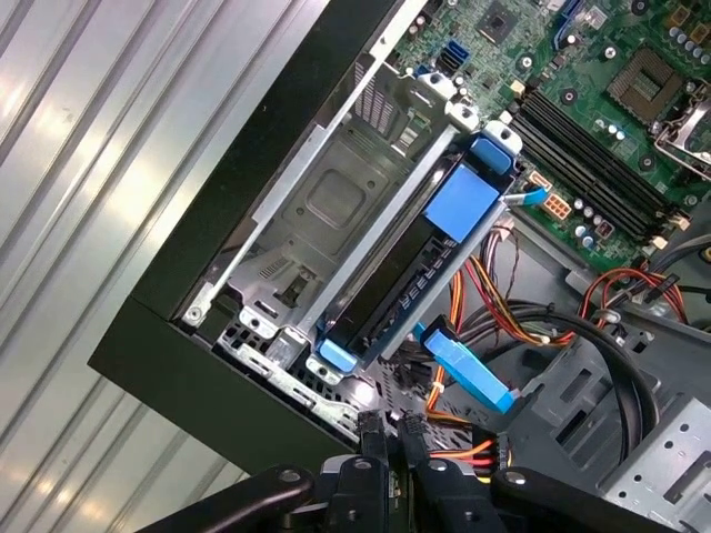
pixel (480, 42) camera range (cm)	30.5
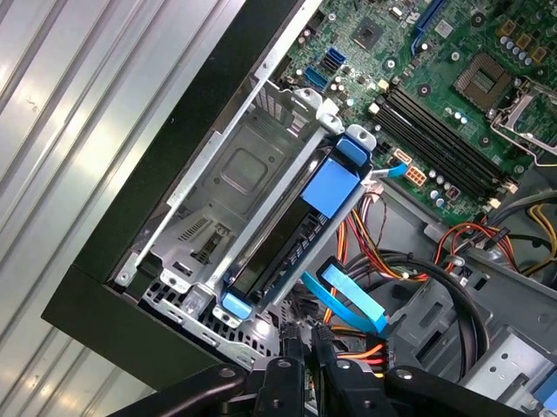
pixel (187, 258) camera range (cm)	22.4
